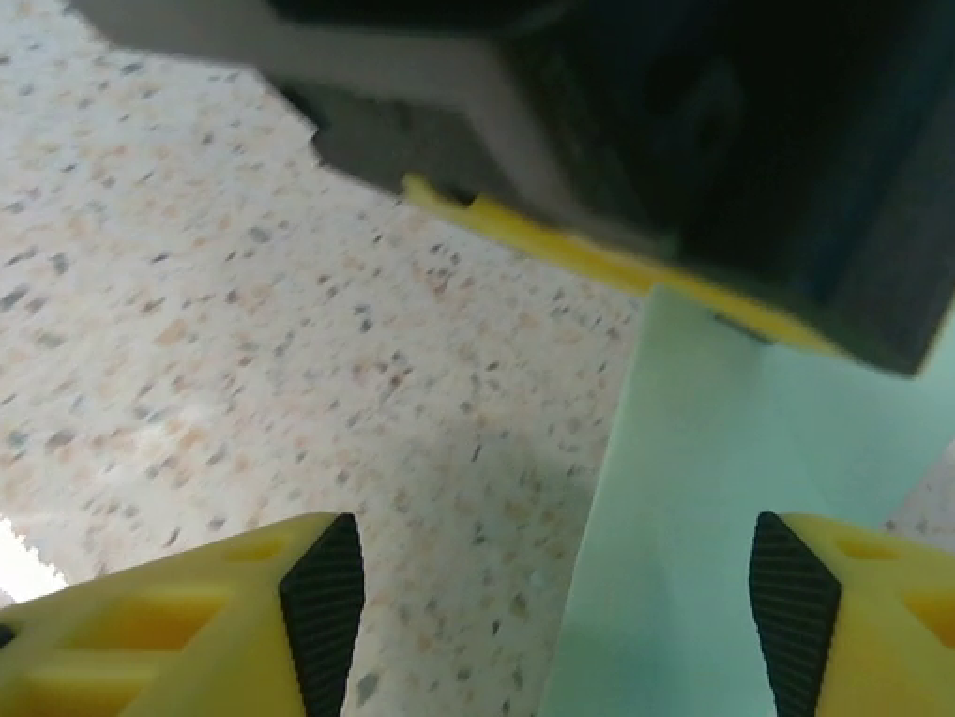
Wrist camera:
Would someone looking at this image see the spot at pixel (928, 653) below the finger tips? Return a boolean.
true

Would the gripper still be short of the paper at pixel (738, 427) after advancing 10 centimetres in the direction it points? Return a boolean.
false

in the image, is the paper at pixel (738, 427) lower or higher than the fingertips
higher

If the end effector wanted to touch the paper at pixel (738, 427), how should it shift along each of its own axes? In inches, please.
right by 1.5 / down by 1.0 / forward by 2.2

